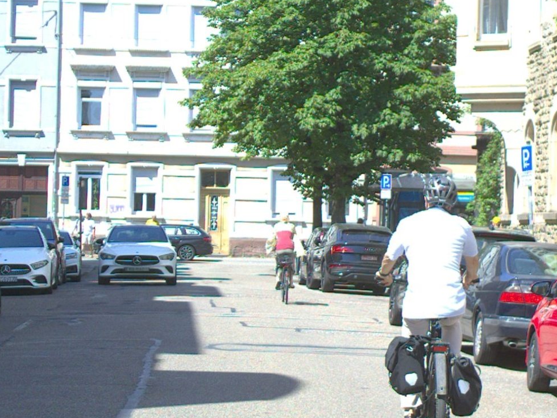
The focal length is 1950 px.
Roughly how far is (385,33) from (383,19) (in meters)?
0.40

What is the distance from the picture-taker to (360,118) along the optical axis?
55.2 m

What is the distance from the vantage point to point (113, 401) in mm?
16462

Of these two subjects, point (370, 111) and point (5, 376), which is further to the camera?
point (370, 111)

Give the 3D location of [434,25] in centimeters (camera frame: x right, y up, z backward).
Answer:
(437, 511, -5487)

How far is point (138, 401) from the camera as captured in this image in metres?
16.4

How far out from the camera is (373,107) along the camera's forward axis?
5512 centimetres

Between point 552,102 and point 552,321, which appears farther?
point 552,102

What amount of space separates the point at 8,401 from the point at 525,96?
29163 millimetres

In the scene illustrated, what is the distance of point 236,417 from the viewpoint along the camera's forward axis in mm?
15145

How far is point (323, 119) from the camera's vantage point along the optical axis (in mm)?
53701

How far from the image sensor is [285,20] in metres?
54.8

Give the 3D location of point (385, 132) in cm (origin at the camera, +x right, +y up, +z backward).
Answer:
(298, 213, -5442)

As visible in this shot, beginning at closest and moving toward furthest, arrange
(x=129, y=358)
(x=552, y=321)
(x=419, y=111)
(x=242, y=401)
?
(x=242, y=401), (x=552, y=321), (x=129, y=358), (x=419, y=111)

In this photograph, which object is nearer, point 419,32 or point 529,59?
point 529,59

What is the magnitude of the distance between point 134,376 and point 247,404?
2.91 m

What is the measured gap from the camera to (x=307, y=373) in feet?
64.4

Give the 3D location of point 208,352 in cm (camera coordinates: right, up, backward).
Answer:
(-82, -165, -2255)

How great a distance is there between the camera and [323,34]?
55757mm

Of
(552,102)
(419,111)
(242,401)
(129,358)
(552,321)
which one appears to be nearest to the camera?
(242,401)

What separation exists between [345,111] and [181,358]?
108 ft

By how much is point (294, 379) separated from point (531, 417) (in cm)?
336

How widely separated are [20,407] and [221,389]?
8.07ft
